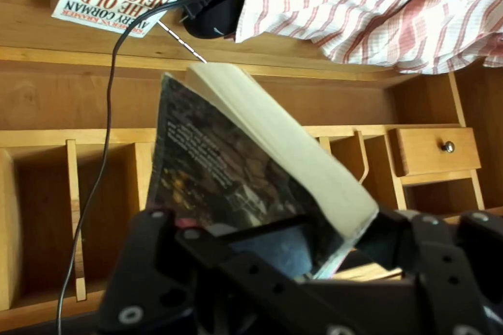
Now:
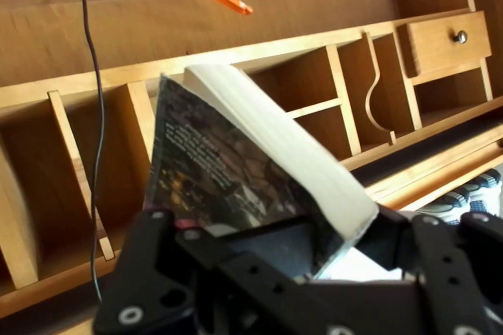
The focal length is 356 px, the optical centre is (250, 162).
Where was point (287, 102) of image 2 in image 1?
hidden
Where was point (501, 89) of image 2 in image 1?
[495, 202]
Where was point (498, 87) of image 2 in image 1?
[492, 200]
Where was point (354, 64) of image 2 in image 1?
[345, 158]
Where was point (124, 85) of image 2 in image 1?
[132, 144]
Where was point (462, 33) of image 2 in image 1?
[450, 143]
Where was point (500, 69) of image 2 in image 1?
[493, 184]
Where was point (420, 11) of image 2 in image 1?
[414, 122]
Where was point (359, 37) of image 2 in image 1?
[351, 134]
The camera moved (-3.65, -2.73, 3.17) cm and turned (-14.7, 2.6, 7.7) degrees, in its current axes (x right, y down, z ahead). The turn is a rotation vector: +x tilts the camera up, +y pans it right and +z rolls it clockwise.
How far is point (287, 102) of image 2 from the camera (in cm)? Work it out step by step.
In image 1: hidden, so can't triangulate
Depth by eye ≈ 58.3 cm
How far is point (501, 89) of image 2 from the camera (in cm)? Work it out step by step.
In image 1: (495, 202)
Lens distortion: small
Corrected for the turn = (495, 202) rotated by (14.7, -2.6, -7.7) degrees = (472, 79)
Shift in x = 472 - 501 = -29 px
Pixels from centre = 472 - 250 = 222 px
Depth = (focal length × move right - pixels from centre × move ahead) / shift = (356 × (-3.65) - 222 × 3.17) / (-29) = (-1299.4 - 703.74) / (-29) = -2003.14 / (-29) = 69.1 cm
